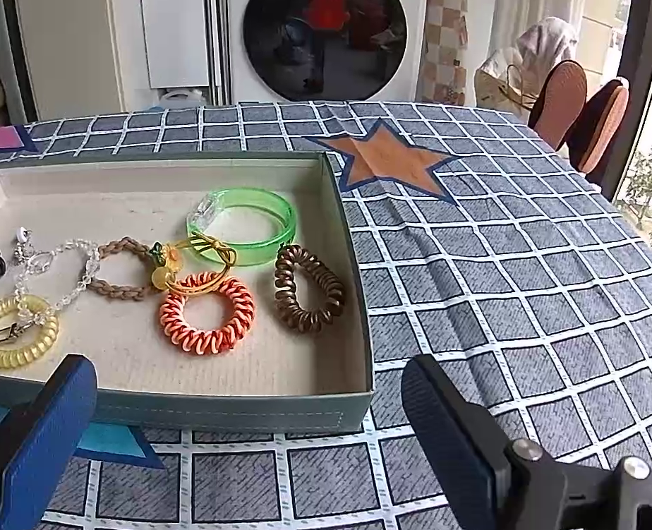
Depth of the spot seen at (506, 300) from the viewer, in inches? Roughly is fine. around 11 inches
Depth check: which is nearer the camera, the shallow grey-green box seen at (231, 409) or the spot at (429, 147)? the shallow grey-green box seen at (231, 409)
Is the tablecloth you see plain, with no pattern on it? No, it has a grid pattern.
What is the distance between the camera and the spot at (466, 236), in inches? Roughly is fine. around 13 inches
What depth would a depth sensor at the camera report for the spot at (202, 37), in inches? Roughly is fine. around 45 inches
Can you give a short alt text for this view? Hair ties and bracelets in a shallow box
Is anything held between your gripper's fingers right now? No, the gripper's fingers are open with nothing held between them.
